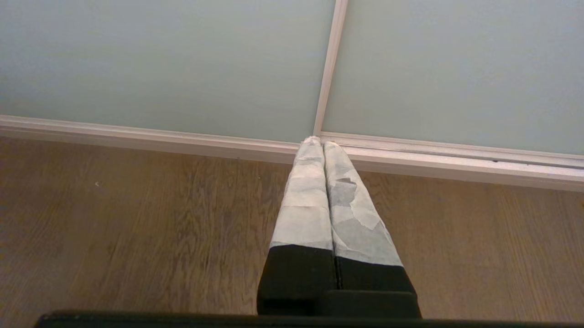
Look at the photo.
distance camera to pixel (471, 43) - 42.1 centimetres
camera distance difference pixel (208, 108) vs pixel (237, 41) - 15.5 centimetres
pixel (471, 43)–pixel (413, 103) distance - 13.6 centimetres
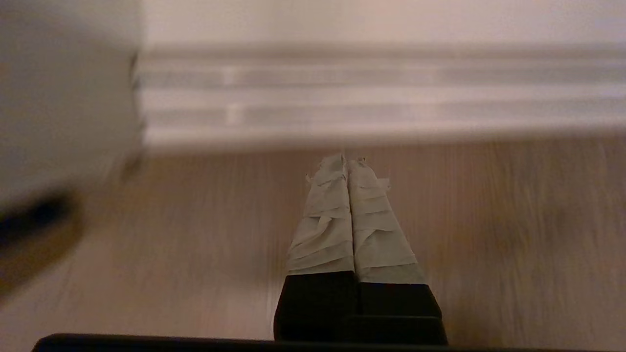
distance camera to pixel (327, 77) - 35.2 centimetres
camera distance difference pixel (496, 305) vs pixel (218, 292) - 9.6 centimetres
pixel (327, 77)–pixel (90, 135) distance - 23.1 centimetres
